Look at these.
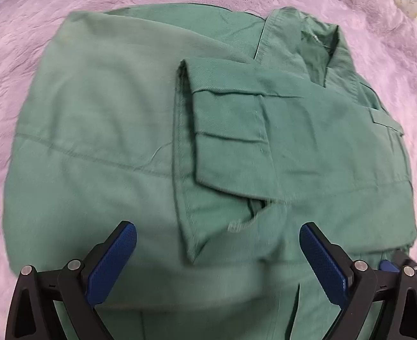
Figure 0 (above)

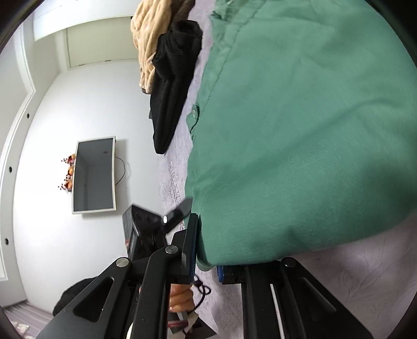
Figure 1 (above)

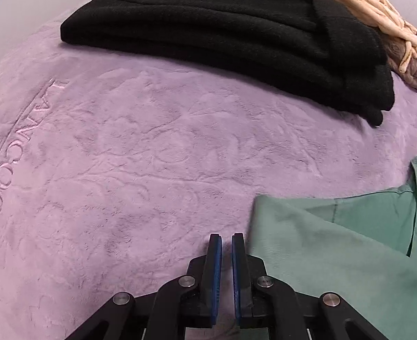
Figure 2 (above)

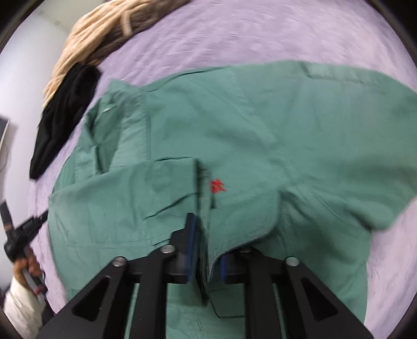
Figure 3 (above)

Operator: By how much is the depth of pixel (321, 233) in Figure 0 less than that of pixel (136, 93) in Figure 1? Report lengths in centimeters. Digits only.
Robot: 157.2
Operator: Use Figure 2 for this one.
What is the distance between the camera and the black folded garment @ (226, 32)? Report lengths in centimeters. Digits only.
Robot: 16.0
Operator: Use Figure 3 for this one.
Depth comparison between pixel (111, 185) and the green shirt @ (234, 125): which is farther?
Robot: pixel (111, 185)
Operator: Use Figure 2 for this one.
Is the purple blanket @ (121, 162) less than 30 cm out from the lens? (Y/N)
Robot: Y.
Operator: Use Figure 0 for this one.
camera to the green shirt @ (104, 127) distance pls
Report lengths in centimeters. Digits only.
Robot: 10.1
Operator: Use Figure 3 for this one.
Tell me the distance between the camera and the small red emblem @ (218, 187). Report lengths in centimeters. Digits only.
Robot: 13.7
